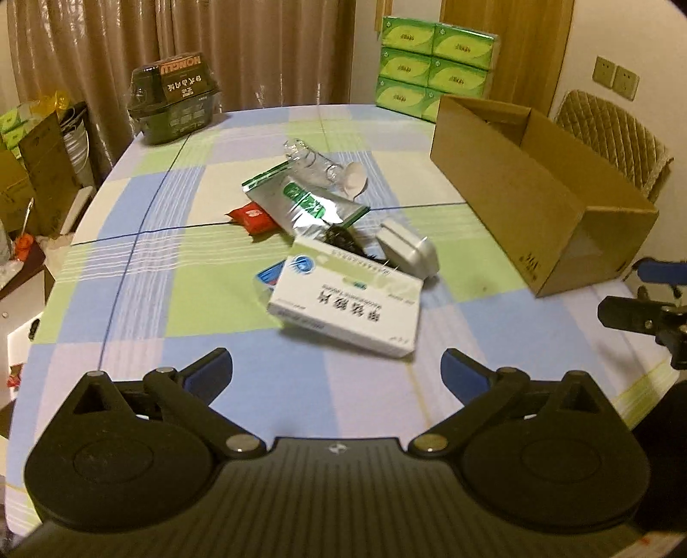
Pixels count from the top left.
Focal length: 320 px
**From the camera's viewpoint, is the foil pouch located at (x=307, y=206) closer in than the checked tablecloth located at (x=172, y=309)? Reply YES or NO.**
NO

**From the camera's viewpoint, is pixel (x=579, y=97) closer in than the white medicine box located at (x=346, y=311)? Reply YES or NO.**
NO

**From the camera's viewpoint, is pixel (x=197, y=18) closer in than pixel (x=513, y=169)? Reply YES or NO.**
NO

